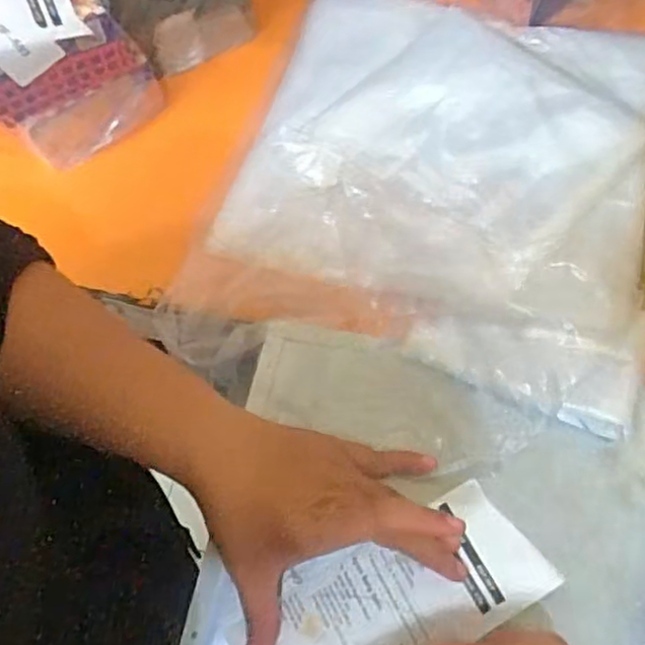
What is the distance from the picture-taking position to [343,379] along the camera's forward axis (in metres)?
0.446

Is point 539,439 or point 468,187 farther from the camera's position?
point 468,187

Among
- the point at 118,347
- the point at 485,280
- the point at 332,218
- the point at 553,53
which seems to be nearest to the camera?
the point at 118,347

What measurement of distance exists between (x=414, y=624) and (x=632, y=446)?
0.175 m

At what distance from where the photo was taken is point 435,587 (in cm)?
39.5

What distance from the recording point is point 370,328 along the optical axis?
449mm

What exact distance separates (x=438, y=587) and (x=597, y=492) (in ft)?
0.376

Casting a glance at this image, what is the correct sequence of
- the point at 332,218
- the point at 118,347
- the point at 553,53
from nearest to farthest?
1. the point at 118,347
2. the point at 332,218
3. the point at 553,53

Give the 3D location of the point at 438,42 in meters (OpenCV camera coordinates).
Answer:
(0.100, -0.240, 0.540)

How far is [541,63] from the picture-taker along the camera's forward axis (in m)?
0.524

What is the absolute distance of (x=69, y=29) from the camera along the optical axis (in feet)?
1.517

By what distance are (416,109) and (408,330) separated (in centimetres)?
19.4

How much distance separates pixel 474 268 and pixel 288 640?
10.18 inches

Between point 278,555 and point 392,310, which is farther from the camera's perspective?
point 392,310

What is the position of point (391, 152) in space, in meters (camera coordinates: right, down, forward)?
(0.056, -0.135, 0.508)

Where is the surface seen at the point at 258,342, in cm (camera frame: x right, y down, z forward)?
(-4.4, 1.3, 45.8)

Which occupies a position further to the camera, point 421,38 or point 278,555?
point 421,38

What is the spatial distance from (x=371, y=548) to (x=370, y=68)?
379 millimetres

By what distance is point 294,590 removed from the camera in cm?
40.0

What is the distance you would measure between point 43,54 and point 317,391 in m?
0.304

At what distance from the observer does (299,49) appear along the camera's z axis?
1.839ft

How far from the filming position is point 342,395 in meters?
0.443

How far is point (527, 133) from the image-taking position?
0.500 metres
